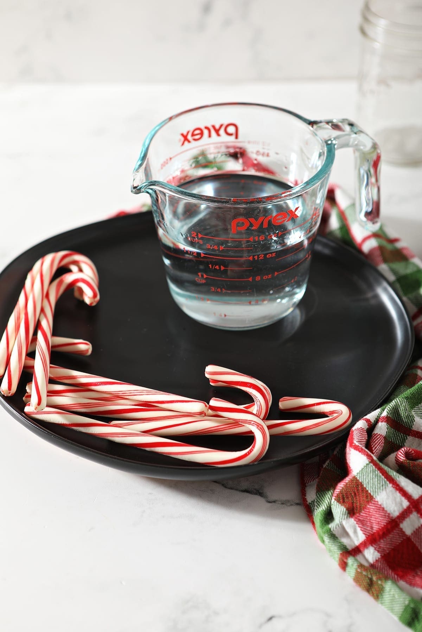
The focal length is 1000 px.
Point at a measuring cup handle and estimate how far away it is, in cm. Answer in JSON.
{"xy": [362, 163], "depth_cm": 61.1}
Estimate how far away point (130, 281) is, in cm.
65.8
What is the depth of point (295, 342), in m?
0.61
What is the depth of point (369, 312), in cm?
63.0
